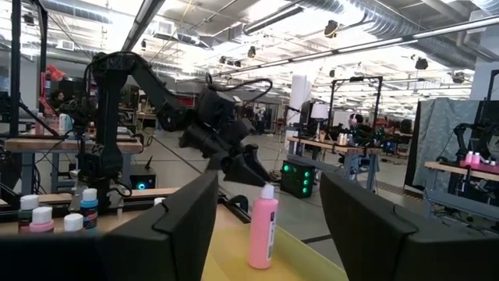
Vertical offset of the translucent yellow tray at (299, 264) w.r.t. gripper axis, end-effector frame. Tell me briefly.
Approximately 34.2 centimetres down.

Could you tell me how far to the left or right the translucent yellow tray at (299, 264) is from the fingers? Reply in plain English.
8.6 centimetres right to line up with the translucent yellow tray at (299, 264).

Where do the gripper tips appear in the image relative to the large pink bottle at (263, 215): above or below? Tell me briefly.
The gripper tips appear above the large pink bottle at (263, 215) in the image.

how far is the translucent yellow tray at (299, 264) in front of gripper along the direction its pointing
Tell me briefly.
The translucent yellow tray at (299, 264): 27.5 centimetres.

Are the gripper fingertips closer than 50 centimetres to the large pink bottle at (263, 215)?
Yes.

